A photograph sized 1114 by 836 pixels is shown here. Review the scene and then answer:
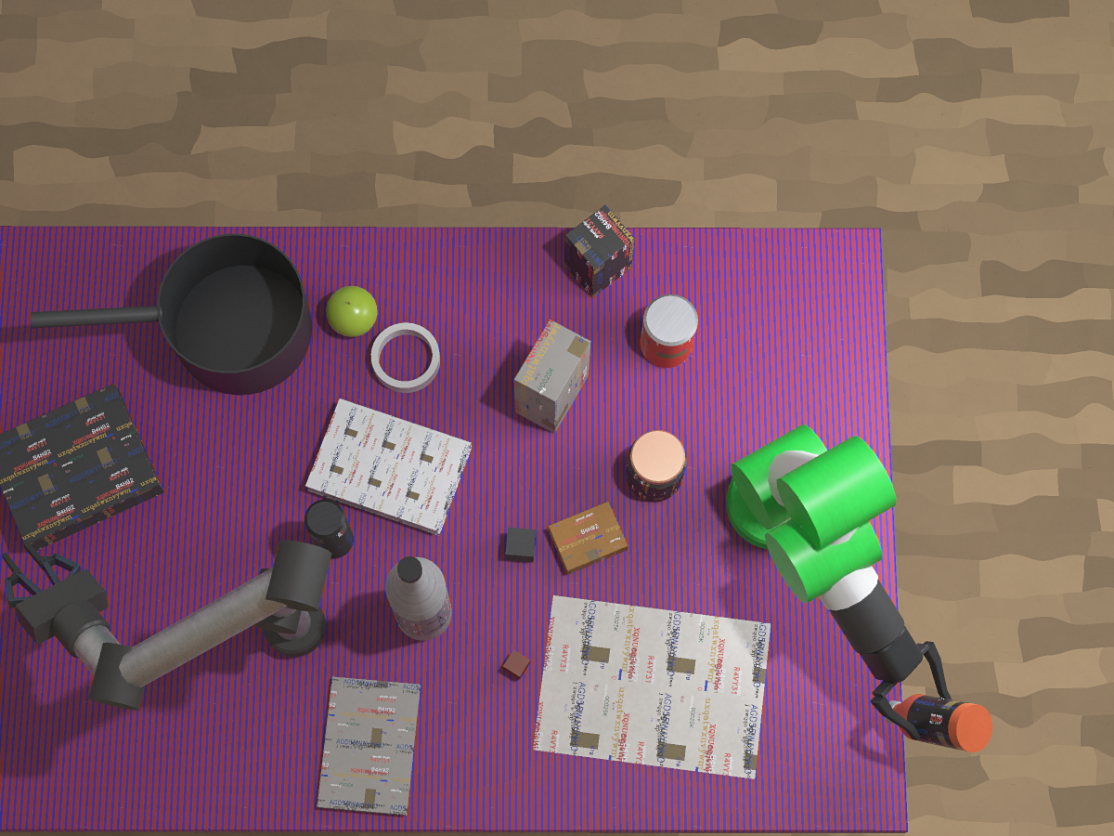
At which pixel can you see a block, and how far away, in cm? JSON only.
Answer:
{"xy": [516, 664], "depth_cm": 270.9}

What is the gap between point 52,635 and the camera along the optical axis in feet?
8.290

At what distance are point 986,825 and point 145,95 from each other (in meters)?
2.025

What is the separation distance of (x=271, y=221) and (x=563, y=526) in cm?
124.5

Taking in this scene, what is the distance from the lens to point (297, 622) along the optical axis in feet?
8.386

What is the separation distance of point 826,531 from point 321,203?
1644mm

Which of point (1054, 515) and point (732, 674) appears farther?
point (1054, 515)

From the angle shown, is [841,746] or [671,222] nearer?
[841,746]

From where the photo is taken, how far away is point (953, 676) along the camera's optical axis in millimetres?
3537

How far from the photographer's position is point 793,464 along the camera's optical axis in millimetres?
2530

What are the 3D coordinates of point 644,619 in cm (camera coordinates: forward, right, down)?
(275.3, 11.9, 27.2)

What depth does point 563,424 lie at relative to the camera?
2.827m

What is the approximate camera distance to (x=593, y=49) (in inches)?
151.88

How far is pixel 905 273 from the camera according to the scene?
373.9 cm

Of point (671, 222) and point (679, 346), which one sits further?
point (671, 222)

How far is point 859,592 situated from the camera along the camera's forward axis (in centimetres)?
248.3

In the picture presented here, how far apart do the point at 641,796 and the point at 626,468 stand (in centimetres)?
44.4

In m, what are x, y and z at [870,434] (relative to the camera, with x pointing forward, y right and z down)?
(2.825, 0.436, 0.023)
